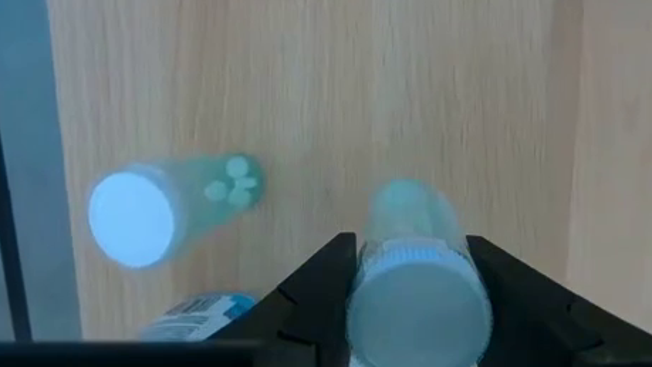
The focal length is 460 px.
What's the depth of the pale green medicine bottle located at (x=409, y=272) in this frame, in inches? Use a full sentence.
The pale green medicine bottle located at (x=409, y=272) has a depth from the camera of 3.0 in.
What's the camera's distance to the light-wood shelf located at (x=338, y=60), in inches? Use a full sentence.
The range from the camera to the light-wood shelf located at (x=338, y=60) is 6.5 in.
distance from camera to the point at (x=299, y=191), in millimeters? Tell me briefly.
The point at (x=299, y=191) sits 179 mm from the camera.
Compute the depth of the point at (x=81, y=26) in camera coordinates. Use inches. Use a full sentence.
Along the camera's viewing axis, the point at (x=81, y=26) is 7.6 in out.
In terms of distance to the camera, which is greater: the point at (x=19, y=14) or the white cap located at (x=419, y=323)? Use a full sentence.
Out of the point at (x=19, y=14) and the white cap located at (x=419, y=323), the one further from the camera is the point at (x=19, y=14).
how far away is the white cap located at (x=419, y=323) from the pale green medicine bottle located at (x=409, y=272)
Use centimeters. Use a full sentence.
The distance separating the pale green medicine bottle located at (x=409, y=272) and the white cap located at (x=419, y=323) is roughly 0.9 cm.
